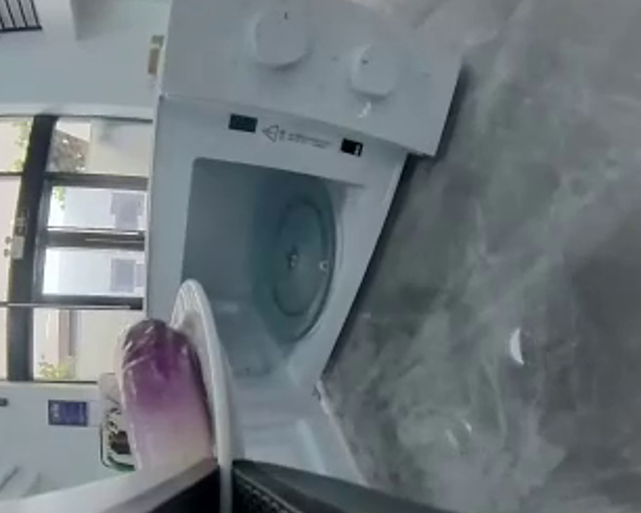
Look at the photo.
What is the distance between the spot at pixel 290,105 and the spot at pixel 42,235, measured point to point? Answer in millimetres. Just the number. 4133
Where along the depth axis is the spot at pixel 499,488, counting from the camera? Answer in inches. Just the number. 8.4
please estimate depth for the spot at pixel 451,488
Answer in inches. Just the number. 9.8
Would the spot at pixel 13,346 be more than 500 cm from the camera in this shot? no
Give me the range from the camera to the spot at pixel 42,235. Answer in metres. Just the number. 2.849
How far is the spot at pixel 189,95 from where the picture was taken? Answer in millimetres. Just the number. 200
